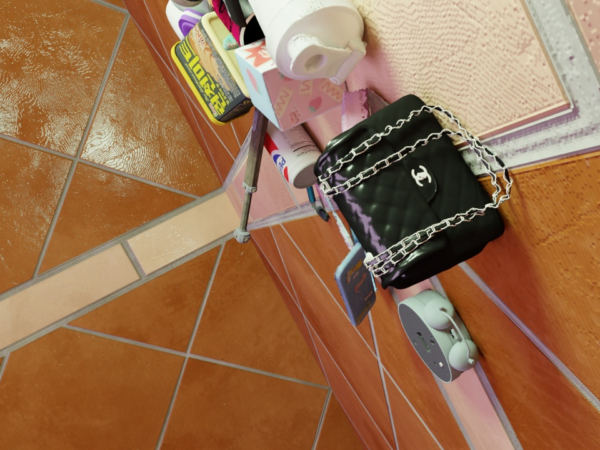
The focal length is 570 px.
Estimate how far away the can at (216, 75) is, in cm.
80.7
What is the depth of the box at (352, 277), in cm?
88.0
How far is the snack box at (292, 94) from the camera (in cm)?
68.3
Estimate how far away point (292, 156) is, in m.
0.89
